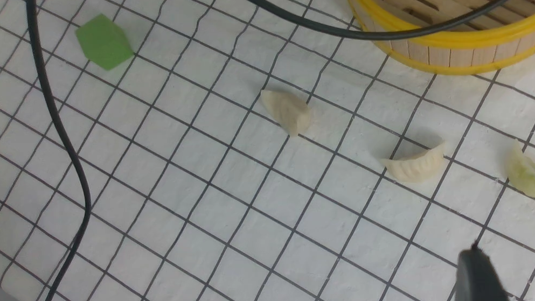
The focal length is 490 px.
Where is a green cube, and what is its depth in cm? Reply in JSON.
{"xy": [104, 40], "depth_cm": 48.5}
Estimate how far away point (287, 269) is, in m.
0.432
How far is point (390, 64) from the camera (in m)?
0.456
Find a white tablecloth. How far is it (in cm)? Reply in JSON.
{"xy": [200, 209], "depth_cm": 46.2}
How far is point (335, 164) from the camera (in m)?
0.444
